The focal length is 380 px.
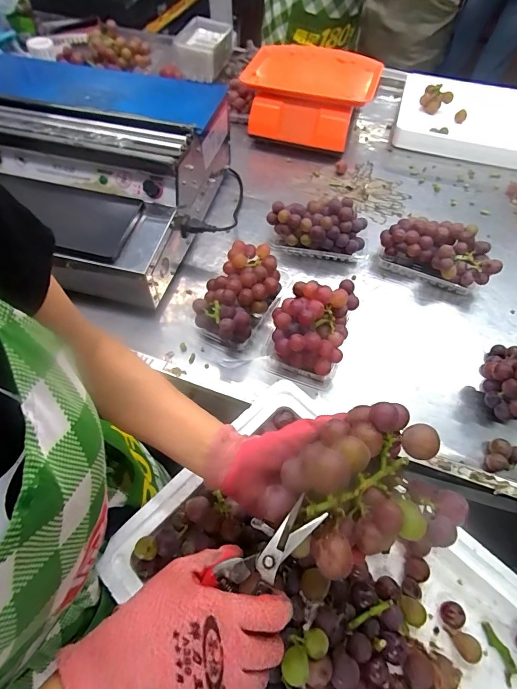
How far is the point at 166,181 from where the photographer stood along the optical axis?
2.093ft

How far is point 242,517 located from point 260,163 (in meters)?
0.838

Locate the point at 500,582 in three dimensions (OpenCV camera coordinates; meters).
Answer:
(0.247, 0.242, 0.387)

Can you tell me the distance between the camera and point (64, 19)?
1.384 meters

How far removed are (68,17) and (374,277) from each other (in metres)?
1.578

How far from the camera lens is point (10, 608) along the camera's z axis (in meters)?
0.175

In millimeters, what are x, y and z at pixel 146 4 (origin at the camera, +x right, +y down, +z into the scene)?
(-426, -1293, 1441)

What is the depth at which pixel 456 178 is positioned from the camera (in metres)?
0.896

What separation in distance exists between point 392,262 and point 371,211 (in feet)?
0.579

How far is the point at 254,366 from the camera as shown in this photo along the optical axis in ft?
1.993

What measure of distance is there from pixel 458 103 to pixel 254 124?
1.793ft

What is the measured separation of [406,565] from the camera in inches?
16.48

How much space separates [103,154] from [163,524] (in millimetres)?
596

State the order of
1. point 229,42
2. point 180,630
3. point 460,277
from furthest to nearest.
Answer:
point 229,42 > point 460,277 > point 180,630

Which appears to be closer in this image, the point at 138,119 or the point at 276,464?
the point at 276,464

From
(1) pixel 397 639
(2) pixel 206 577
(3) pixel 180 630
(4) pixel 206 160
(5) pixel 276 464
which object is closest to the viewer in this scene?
(3) pixel 180 630

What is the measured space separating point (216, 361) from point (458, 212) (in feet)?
2.071

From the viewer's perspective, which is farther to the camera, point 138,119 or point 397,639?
point 138,119

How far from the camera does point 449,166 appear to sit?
92.1 cm

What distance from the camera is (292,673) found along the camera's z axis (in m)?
0.323

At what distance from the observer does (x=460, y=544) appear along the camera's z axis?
1.338 feet

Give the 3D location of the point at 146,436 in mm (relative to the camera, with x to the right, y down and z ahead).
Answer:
(-104, 85, 352)

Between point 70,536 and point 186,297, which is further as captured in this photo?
point 186,297
